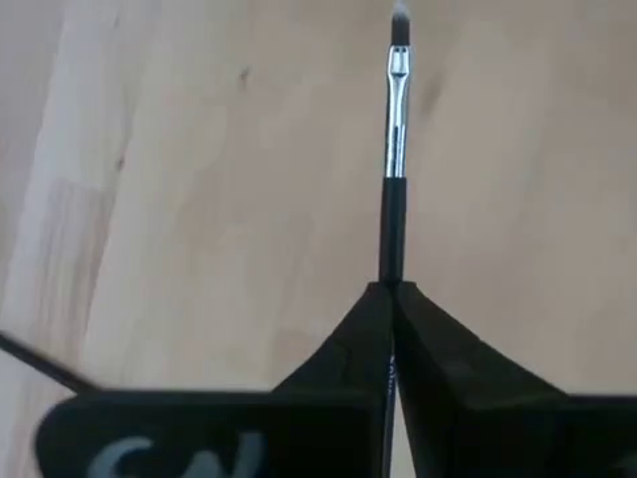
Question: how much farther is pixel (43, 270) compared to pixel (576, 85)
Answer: Around 4.5 cm.

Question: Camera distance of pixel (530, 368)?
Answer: Around 20.7 cm.

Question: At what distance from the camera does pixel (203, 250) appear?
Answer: Around 22.8 cm.

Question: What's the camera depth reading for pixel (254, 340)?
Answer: Around 22.6 cm.

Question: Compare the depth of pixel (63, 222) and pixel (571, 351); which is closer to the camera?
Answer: Pixel (571, 351).

